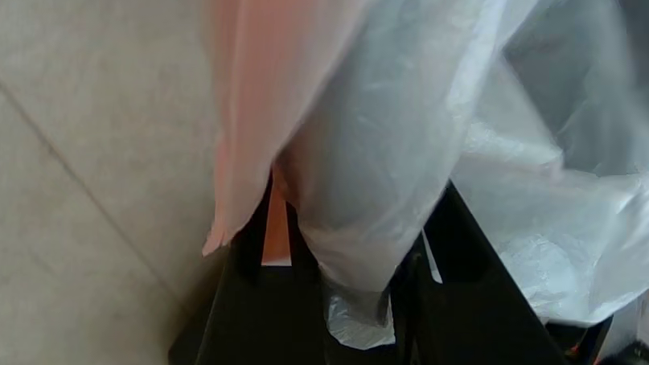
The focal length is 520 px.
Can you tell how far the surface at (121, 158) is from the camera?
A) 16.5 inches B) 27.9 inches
A
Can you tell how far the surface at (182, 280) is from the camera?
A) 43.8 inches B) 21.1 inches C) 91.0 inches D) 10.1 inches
B
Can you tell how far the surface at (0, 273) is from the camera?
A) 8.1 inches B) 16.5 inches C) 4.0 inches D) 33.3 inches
B
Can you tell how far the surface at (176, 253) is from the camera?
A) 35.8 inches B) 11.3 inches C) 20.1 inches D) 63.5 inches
C
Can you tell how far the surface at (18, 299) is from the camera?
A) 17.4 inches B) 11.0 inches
A
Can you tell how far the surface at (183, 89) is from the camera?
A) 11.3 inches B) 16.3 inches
B
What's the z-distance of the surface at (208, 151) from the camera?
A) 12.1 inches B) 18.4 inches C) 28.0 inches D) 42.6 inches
B
